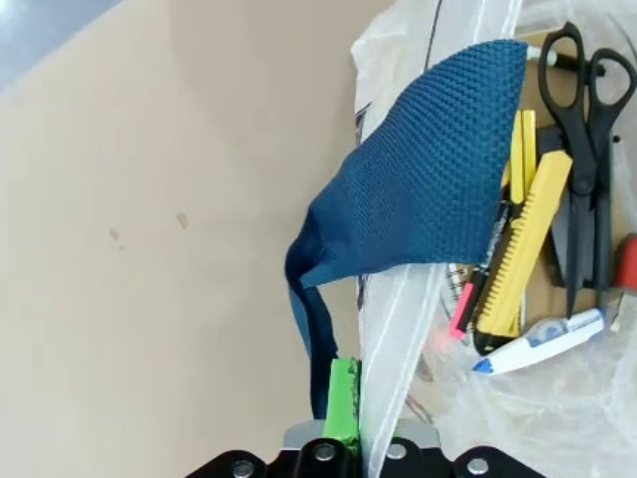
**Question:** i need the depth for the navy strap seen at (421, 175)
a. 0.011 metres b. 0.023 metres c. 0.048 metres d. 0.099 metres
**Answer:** d

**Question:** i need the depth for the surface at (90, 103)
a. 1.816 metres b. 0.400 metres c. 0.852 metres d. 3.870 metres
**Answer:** b

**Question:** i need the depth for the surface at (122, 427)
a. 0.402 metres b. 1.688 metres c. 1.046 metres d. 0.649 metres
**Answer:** a

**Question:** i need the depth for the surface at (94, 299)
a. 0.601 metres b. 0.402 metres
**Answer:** b

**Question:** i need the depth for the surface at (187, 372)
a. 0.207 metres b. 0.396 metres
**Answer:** b

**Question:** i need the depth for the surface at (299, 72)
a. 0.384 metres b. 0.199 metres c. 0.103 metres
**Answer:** a

